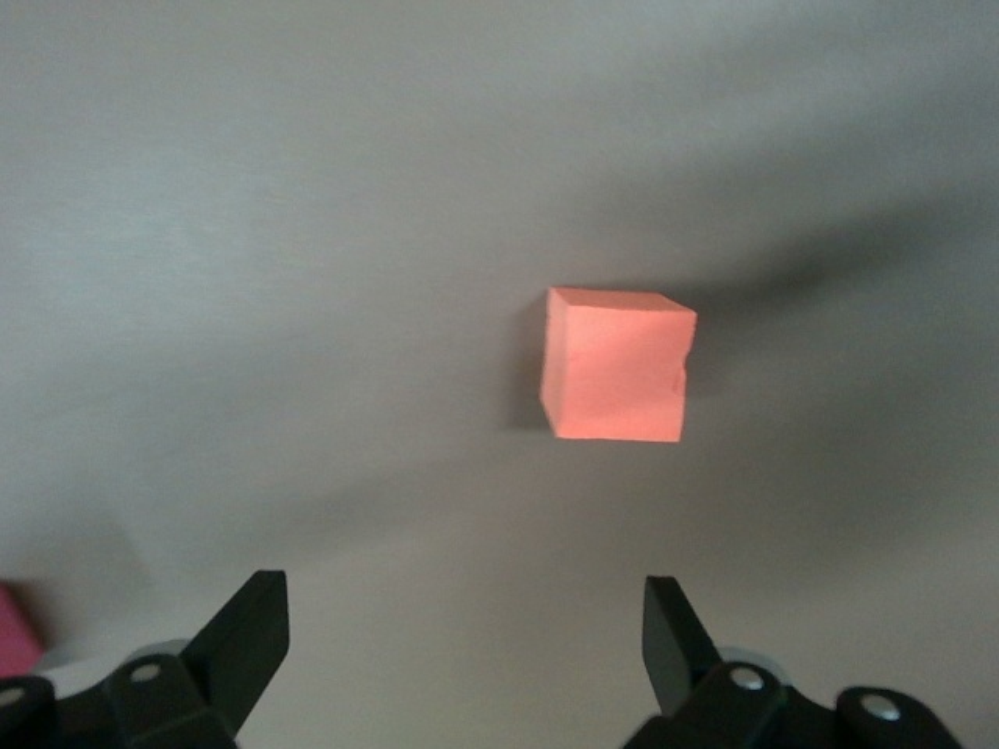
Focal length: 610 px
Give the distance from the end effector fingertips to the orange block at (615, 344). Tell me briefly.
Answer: Close to 5.7 in.
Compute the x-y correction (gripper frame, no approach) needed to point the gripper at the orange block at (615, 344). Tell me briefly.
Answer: You'd move 2.4 in right and 2.7 in up.
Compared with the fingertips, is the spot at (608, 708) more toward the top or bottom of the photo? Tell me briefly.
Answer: The spot at (608, 708) is nearer the bottom of the photo than the fingertips.
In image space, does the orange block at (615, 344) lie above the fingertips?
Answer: Yes.
